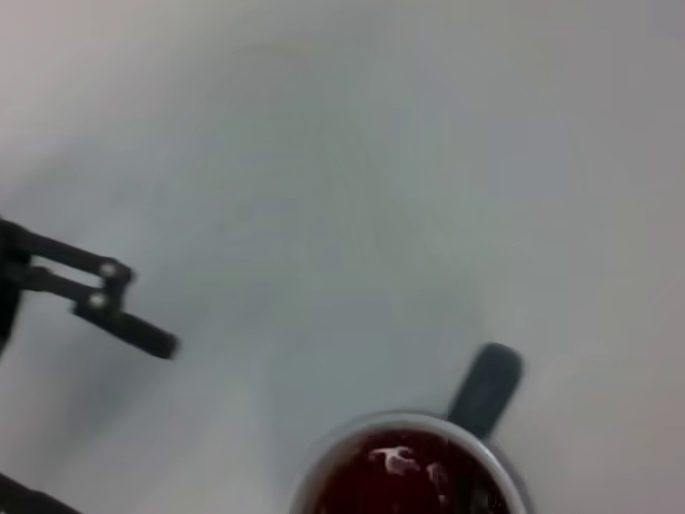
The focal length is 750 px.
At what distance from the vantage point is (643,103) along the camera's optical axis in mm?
352

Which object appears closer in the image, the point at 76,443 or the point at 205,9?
the point at 76,443

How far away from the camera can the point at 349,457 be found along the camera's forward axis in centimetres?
26.0

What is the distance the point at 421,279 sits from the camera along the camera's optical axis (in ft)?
1.125

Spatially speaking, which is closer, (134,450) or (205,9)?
(134,450)

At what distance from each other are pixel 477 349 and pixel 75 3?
11.63 inches

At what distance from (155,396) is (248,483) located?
2.35 inches

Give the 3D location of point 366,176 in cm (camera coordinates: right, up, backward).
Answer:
(1.2, 3.9, -36.3)

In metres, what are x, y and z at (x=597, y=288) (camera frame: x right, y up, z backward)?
(0.111, -0.014, -0.329)

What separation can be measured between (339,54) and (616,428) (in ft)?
0.730

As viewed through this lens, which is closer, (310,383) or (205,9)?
(310,383)

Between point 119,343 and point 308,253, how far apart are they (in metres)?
0.099

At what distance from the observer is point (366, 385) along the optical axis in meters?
0.332

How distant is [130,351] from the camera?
1.162 ft

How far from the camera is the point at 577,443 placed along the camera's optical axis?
1.019ft

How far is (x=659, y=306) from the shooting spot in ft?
1.058

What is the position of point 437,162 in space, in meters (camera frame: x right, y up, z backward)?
(0.045, 0.045, -0.360)

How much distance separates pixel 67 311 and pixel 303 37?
0.183 metres

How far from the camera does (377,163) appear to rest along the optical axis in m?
0.365

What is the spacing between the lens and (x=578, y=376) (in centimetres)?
31.9

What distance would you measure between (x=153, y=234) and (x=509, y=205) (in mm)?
173
